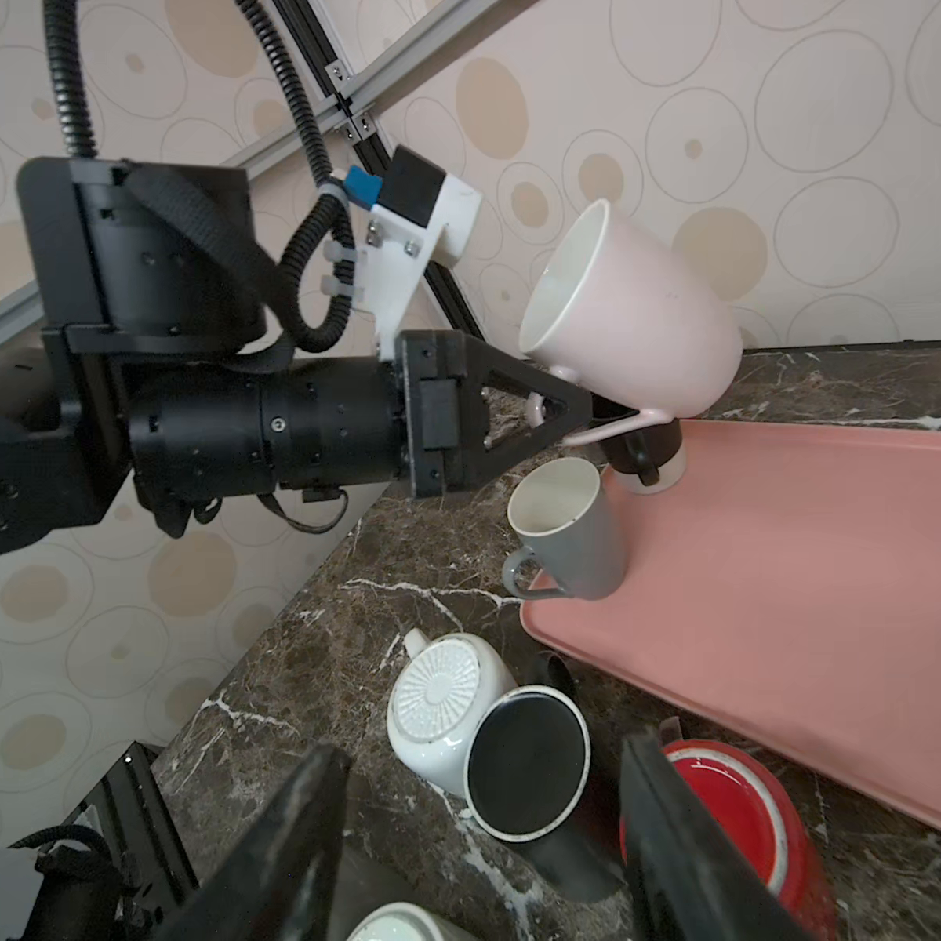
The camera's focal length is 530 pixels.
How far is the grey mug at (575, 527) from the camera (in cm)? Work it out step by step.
True size ≈ 8.6 cm
Edges: (511, 527), (618, 528)
Apparent size = √((618 - 511)² + (528 - 527)²) = 107 px
Distance = focal length × true size / apparent size = 530 × 8.6 / 107 = 42.6 cm
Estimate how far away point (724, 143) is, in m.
0.518
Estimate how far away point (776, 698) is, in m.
0.344
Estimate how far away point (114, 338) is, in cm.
18.7
